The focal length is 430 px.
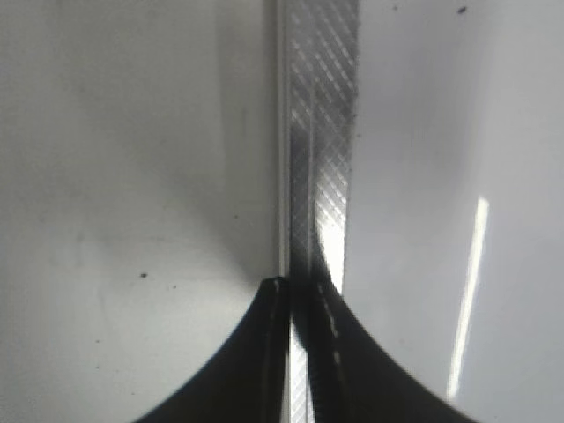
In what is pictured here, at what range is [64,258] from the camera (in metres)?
0.111

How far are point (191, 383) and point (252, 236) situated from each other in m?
0.050

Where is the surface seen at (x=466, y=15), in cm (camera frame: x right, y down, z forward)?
(4.2, -4.1, 9.9)

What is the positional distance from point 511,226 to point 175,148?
0.095 m

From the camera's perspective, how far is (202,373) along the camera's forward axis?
2.96 inches

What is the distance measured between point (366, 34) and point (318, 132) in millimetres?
24

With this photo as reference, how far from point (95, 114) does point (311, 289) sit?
0.066 m

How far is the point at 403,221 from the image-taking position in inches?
4.64

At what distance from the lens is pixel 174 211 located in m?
0.111

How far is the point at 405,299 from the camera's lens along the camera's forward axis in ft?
0.422

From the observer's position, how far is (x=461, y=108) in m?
0.107

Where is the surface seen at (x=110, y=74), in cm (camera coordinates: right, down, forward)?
(-3.7, -2.7, 9.5)

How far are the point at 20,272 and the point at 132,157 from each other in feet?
0.140

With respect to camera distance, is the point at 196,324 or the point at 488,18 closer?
the point at 488,18

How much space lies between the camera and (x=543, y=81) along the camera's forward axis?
4.25 inches

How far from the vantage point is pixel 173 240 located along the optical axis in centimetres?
11.4

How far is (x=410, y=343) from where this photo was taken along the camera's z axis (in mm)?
136

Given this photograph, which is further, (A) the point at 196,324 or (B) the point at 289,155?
(A) the point at 196,324

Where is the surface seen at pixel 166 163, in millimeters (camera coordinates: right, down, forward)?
(-28, -8, 105)

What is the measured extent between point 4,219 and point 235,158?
0.188 ft
